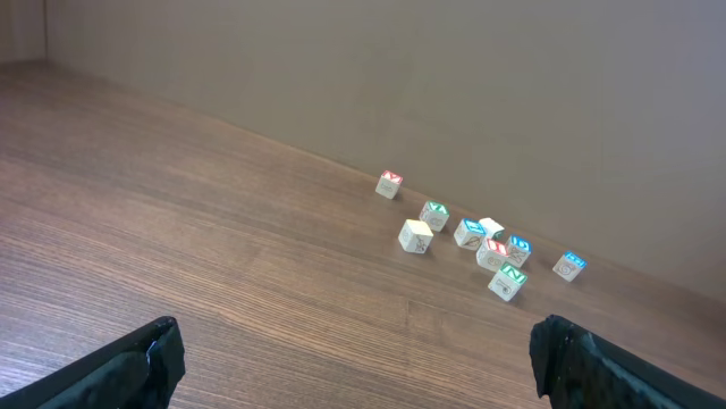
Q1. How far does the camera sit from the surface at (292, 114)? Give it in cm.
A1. Roughly 59.7 centimeters

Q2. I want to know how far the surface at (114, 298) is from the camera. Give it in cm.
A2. Roughly 27.1 centimeters

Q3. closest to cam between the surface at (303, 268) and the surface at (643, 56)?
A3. The surface at (303, 268)

